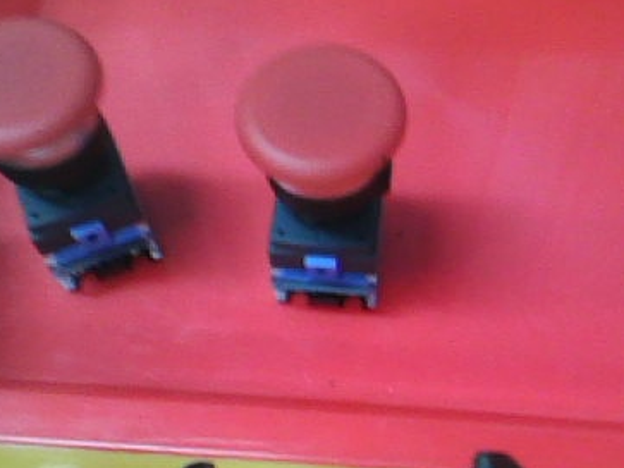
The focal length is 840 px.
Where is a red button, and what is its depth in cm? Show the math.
Location: (320, 116)
Edges: (271, 177), (371, 56)
Apparent size = √((371 − 271)² + (177 − 56)²) = 157 px
Physical size ≈ 3.7 cm
Depth = focal length × physical size / apparent size = 840 × 3.7 / 157 = 19.8 cm
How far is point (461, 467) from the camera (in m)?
0.20
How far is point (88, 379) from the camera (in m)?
0.24
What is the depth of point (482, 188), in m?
0.27
